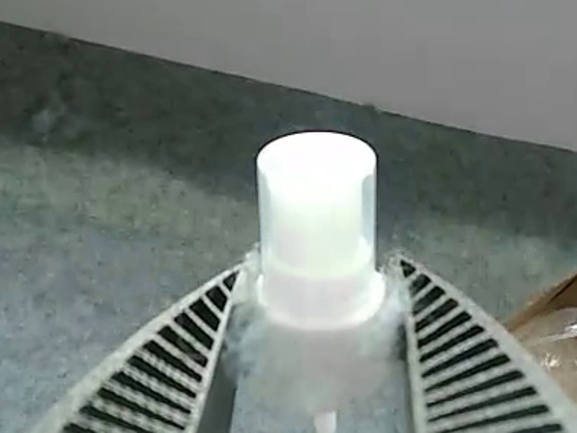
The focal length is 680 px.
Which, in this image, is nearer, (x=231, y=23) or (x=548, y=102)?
(x=231, y=23)

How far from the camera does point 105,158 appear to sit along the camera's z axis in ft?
1.46

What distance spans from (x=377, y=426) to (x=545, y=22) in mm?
311

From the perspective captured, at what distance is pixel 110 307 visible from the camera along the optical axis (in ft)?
1.26

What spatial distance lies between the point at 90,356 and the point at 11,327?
0.139ft

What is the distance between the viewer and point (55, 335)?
365 mm

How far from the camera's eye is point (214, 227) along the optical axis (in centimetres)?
44.0

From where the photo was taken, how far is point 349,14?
18.96 inches

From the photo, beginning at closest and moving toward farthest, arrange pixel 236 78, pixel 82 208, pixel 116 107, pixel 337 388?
pixel 337 388 < pixel 82 208 < pixel 116 107 < pixel 236 78

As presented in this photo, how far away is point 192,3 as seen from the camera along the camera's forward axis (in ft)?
1.54

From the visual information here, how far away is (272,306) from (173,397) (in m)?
0.02

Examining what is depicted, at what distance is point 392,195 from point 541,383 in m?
0.42

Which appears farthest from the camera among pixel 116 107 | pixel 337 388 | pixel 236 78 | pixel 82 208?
pixel 236 78

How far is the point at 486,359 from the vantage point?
3.81 inches

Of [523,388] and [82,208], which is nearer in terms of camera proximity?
[523,388]

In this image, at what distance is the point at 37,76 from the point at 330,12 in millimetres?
206

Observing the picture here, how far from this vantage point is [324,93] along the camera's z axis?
0.54m

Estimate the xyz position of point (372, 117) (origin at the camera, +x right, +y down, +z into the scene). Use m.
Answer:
(0.069, -0.081, 0.558)

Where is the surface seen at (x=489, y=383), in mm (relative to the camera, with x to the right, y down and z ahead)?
(27, 22, 93)

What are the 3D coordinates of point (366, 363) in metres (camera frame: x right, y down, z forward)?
(0.013, 0.024, 0.111)

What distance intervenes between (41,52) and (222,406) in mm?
433

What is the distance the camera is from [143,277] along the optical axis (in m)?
0.40

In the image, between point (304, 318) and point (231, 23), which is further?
point (231, 23)
